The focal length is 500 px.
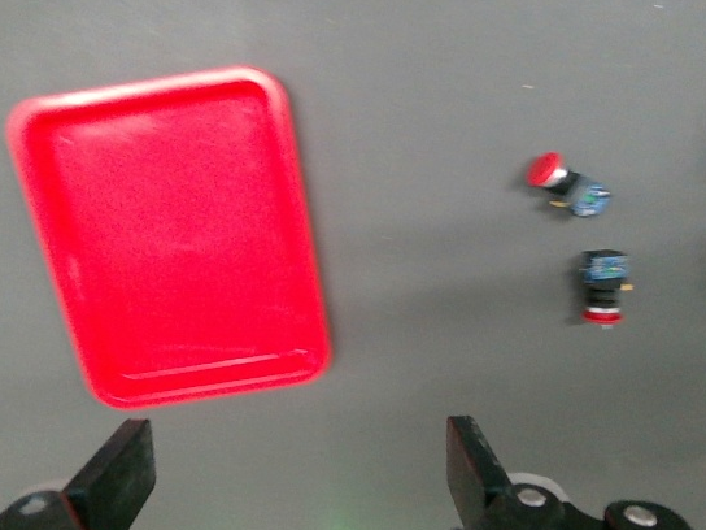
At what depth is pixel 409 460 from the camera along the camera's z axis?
626mm

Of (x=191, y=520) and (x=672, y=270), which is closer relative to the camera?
(x=672, y=270)

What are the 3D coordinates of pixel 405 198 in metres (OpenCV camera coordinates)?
(0.055, -0.071, 0.532)

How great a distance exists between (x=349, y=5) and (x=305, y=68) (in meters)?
0.071

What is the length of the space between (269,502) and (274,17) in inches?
21.93

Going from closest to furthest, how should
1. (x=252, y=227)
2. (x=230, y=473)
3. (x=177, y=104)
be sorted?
(x=177, y=104)
(x=252, y=227)
(x=230, y=473)

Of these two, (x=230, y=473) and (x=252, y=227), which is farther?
(x=230, y=473)

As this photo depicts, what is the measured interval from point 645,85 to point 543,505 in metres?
0.541

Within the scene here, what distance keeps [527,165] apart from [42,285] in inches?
21.05

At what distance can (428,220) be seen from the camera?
21.32 inches

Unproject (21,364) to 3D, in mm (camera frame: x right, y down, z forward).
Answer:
(-376, 113, 553)

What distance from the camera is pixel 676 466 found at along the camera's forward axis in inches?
25.81

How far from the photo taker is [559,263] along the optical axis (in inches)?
22.34

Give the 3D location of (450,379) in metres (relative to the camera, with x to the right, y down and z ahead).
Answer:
(0.115, 0.135, 0.598)

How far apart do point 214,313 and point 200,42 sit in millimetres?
279

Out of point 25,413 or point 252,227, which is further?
point 25,413

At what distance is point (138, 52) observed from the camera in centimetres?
47.2

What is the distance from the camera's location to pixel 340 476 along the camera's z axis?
62.5 cm

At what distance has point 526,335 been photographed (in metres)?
0.590

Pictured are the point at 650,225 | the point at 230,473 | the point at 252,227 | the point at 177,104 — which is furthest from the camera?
the point at 230,473

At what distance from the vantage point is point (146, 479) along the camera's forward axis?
145mm

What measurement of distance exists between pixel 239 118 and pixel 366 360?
299mm

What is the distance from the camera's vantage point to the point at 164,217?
51.6cm
